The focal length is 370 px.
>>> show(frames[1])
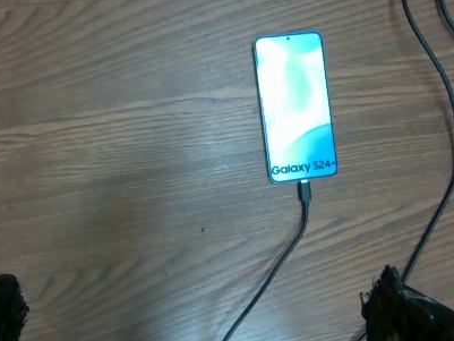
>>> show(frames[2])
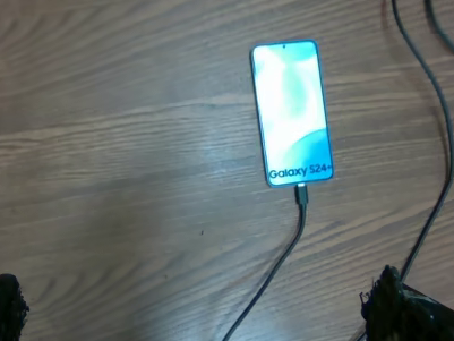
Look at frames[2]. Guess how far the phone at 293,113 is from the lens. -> 40.9cm
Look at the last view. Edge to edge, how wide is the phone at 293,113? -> 7.7cm
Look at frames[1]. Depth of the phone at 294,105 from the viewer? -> 39.7cm
